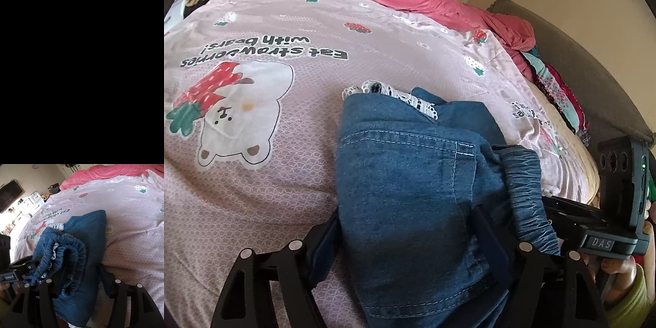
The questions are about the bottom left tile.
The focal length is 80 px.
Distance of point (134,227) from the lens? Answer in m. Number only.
0.128

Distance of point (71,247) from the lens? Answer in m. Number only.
0.109

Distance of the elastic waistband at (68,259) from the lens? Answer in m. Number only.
0.111

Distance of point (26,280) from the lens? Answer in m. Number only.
0.131

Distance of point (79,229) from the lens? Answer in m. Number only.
0.154

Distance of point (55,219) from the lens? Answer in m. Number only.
0.313

